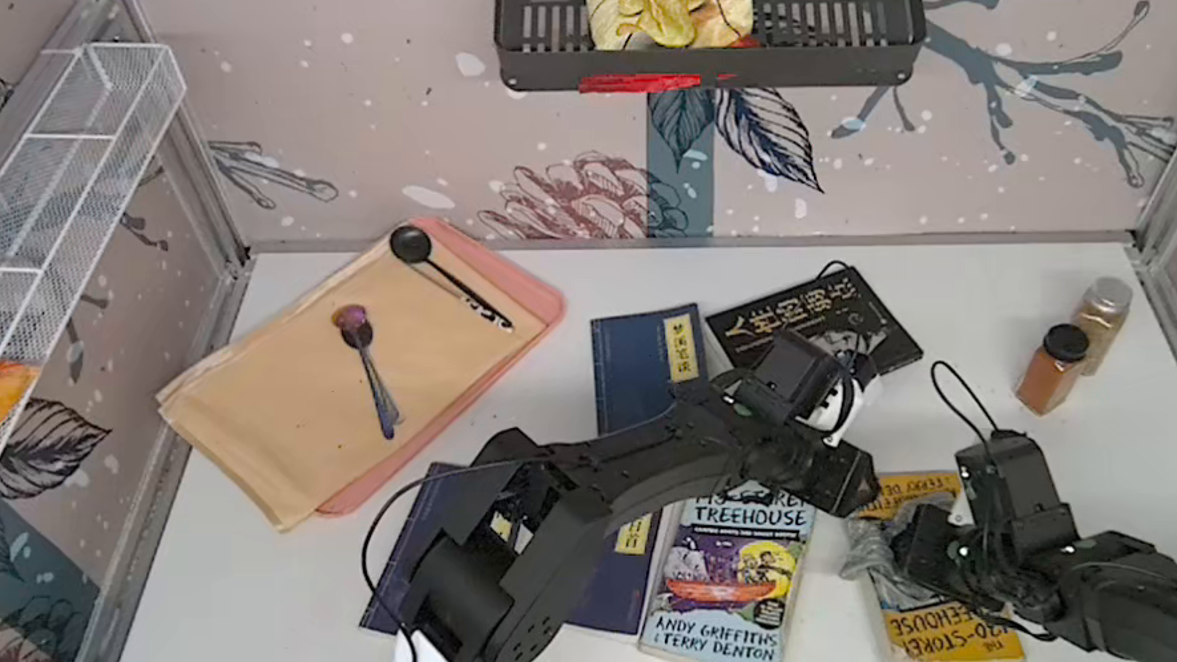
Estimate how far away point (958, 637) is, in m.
0.880
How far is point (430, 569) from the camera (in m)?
0.597
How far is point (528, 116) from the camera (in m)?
1.148
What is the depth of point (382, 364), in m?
1.104
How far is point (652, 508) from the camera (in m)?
0.652
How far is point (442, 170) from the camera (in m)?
1.207
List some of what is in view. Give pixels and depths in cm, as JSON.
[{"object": "brown spice jar", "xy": [1049, 374], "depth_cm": 101.7}, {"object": "black spoon", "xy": [411, 245], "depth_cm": 121.4}, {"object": "tan spice jar", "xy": [1100, 310], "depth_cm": 103.0}, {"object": "iridescent purple spoon", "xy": [355, 326], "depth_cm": 113.6}]
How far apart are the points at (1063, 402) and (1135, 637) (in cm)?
48.8
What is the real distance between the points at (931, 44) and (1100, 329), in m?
0.367
